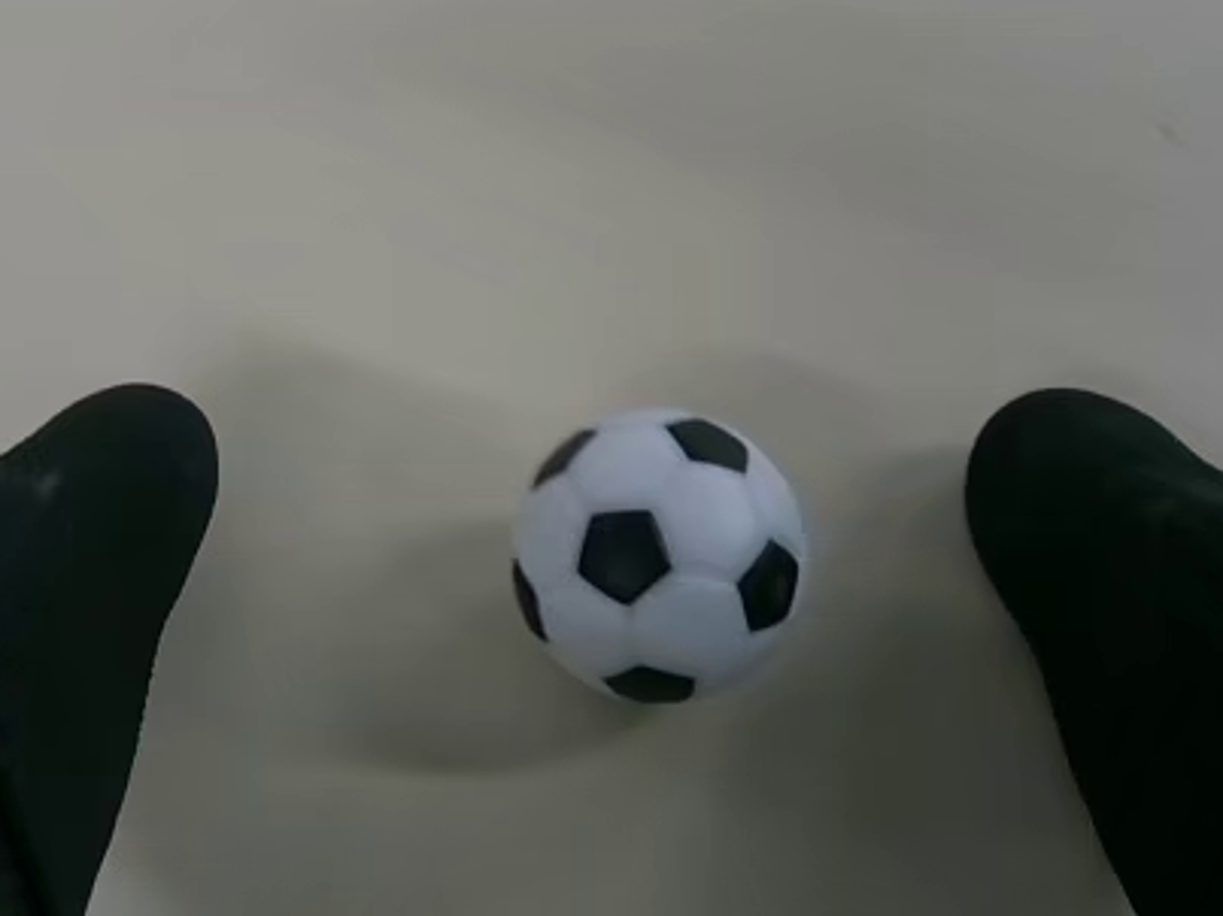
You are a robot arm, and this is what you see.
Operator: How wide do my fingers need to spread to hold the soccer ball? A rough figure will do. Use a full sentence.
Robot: The span of the soccer ball from edge to edge is 2 centimetres.
